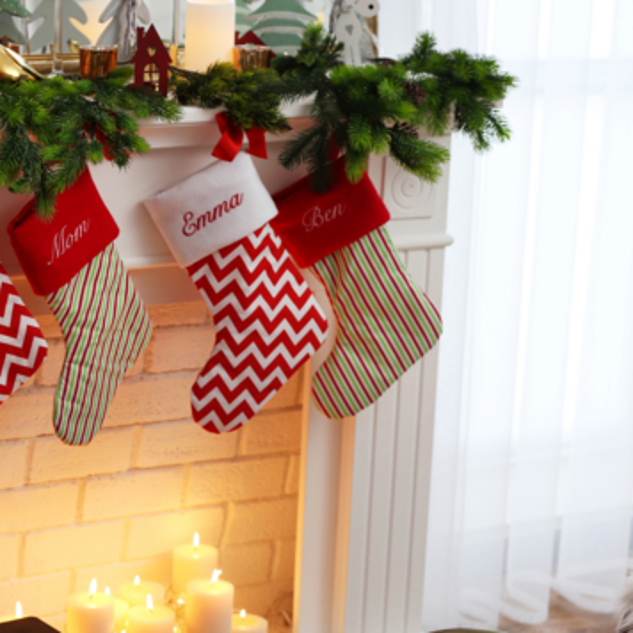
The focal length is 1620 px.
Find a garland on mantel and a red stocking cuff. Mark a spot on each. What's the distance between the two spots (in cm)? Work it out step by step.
Garland on mantel: pixel (116, 105), depth ≈ 254.6 cm
Red stocking cuff: pixel (63, 237), depth ≈ 256.4 cm
Difference across the image ≈ 22.2 cm
Depth difference = 256.4 - 254.6 = 1.8 cm
Distance = √(difference across the image² + depth difference²) = √(22.2² + 1.8²) = 22.3 cm
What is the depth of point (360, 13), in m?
2.812
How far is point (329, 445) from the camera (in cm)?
301.4
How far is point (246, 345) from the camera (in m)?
2.769
